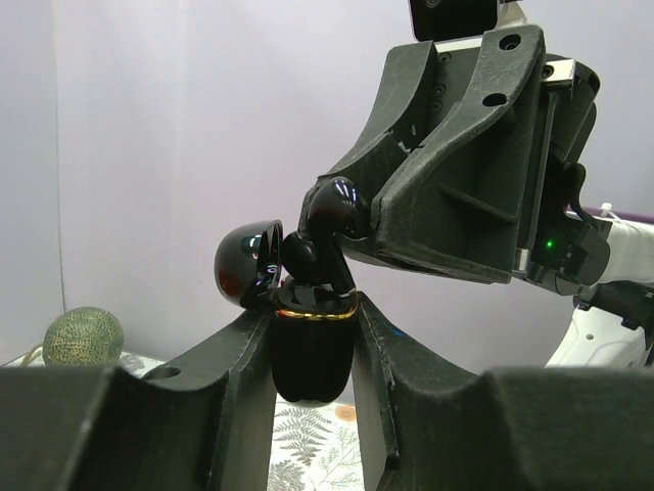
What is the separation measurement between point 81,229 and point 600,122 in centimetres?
90.2

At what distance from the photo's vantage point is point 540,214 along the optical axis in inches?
10.27

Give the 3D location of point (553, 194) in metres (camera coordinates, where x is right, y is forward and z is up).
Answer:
(0.151, 0.255, 0.035)

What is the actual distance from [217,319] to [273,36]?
0.50 m

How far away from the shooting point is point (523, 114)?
0.15 metres

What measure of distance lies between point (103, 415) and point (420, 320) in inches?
27.33

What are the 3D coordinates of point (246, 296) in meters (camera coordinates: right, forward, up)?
(-0.019, 0.105, -0.012)

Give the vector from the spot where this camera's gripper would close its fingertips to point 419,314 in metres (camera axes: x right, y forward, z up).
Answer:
(0.174, 0.538, -0.094)

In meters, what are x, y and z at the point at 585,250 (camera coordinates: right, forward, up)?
(0.171, 0.255, -0.001)

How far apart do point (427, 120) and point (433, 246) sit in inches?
2.94

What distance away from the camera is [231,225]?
712 mm

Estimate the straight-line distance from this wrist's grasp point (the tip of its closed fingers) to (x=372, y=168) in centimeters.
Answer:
5.1

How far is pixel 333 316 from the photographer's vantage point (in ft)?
0.35

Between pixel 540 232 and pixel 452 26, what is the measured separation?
0.470 feet

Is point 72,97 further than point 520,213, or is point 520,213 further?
point 72,97

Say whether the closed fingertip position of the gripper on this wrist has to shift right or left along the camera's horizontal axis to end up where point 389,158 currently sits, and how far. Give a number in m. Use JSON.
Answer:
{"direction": "right", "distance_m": 0.027}

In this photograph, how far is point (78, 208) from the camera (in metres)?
0.76

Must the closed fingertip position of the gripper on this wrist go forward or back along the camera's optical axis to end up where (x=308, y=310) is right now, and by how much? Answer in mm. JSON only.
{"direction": "back", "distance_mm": 43}

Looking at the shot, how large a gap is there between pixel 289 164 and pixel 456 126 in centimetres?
55.2

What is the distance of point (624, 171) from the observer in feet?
1.89

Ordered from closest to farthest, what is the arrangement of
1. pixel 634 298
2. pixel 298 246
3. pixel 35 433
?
pixel 35 433 → pixel 298 246 → pixel 634 298

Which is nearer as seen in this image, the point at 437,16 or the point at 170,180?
the point at 437,16

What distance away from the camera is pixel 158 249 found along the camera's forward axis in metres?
0.75

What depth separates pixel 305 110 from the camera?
0.64 meters

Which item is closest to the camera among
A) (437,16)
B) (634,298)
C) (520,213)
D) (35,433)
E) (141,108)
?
(35,433)

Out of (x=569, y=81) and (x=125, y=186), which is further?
(x=125, y=186)

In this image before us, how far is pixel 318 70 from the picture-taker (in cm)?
62.0
